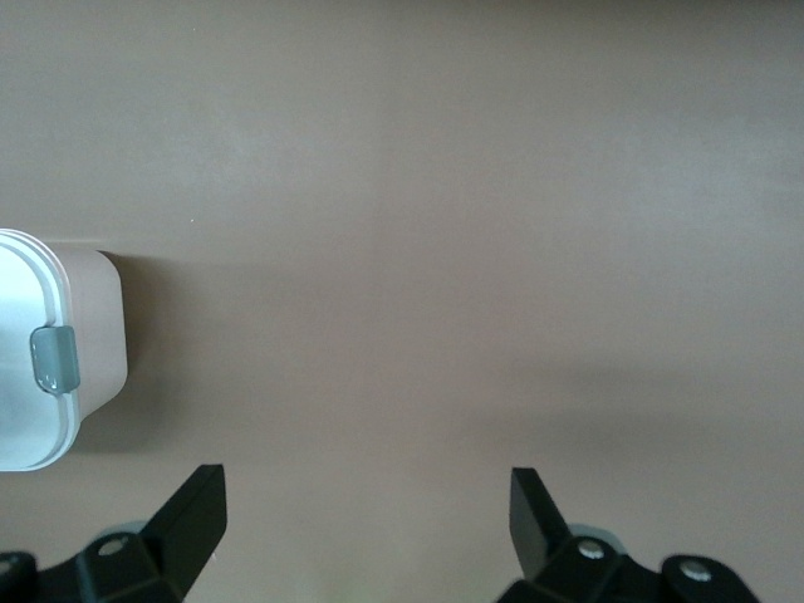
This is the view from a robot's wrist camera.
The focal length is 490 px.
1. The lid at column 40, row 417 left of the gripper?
Yes
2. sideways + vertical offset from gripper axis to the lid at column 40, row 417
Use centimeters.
left by 33.2, then down by 8.2
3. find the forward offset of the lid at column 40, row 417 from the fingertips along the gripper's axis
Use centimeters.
28.8
